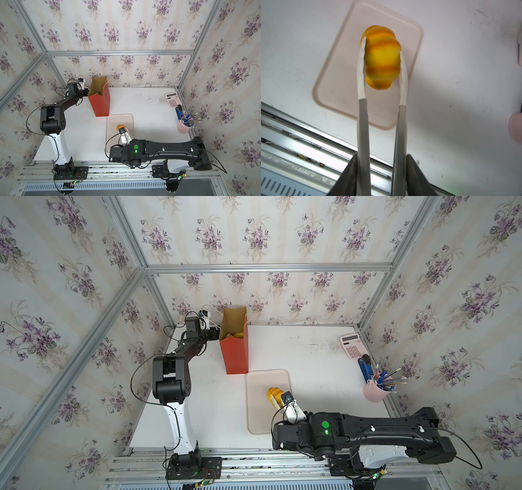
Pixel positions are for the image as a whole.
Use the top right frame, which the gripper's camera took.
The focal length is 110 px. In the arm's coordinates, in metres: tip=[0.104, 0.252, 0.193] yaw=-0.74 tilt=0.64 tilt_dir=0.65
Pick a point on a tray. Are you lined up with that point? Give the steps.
Tray: at (338, 76)
Spot straight below the gripper: (371, 131)
Gap right in the picture ≈ -0.088 m
Gap up in the picture ≈ 0.130 m
Picture right, in the arm's axes = (cos(yaw), sin(yaw)) = (cos(-0.74), sin(-0.74)) = (0.738, -0.674)
Picture up, in the arm's axes = (-sin(yaw), cos(yaw)) = (0.674, 0.738)
Move = gap right × picture right + gap up × picture up = -0.088 × (0.738, -0.674) + 0.130 × (0.674, 0.738) = (0.023, 0.155) m
Target = tip + move = (0.104, 0.252) + (0.023, 0.155) = (0.127, 0.407) m
Length of the move = √(0.023² + 0.155²) = 0.157 m
Lined up (within 0.02 m)? 0.157 ≥ 0.02, so no
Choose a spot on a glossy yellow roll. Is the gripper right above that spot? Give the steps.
Glossy yellow roll: at (382, 56)
Spot straight below the gripper: (371, 131)
Gap right in the picture ≈ 0.004 m
Gap up in the picture ≈ 0.101 m
Picture right, in the arm's axes = (cos(yaw), sin(yaw)) = (cos(-0.74), sin(-0.74)) = (0.738, -0.674)
Picture up, in the arm's axes = (-sin(yaw), cos(yaw)) = (0.674, 0.738)
Move = gap right × picture right + gap up × picture up = 0.004 × (0.738, -0.674) + 0.101 × (0.674, 0.738) = (0.071, 0.072) m
Target = tip + move = (0.104, 0.252) + (0.071, 0.072) = (0.175, 0.324) m
Length of the move = √(0.071² + 0.072²) = 0.101 m
Lined up (within 0.02 m)? 0.101 ≥ 0.02, so no
